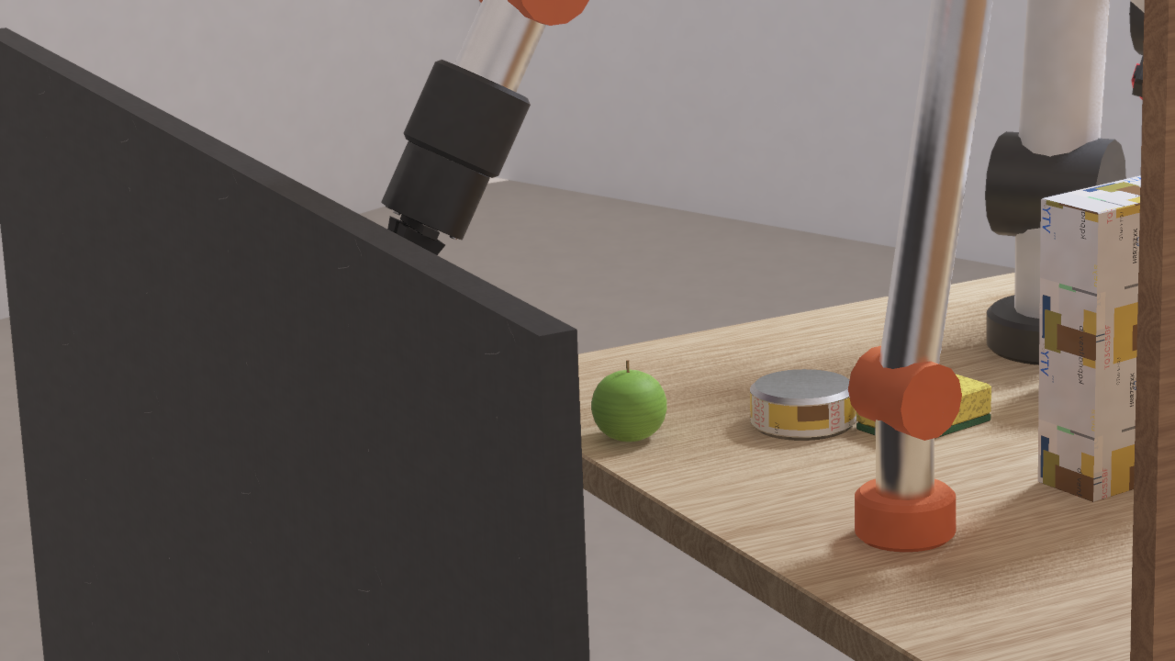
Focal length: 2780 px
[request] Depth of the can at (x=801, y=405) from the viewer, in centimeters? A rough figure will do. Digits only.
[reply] 220
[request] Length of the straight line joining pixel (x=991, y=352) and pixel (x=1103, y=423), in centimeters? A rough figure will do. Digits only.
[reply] 38
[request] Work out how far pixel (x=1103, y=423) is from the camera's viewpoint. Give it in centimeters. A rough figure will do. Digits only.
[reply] 204
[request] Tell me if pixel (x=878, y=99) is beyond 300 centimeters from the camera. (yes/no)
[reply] Yes
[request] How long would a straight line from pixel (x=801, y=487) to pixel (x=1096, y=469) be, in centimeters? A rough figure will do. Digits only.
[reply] 22
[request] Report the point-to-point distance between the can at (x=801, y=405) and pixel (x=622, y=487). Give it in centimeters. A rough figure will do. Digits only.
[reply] 17
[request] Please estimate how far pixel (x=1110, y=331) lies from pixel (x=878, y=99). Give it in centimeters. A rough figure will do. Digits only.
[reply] 431
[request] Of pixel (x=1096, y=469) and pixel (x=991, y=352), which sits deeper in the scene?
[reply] pixel (x=991, y=352)
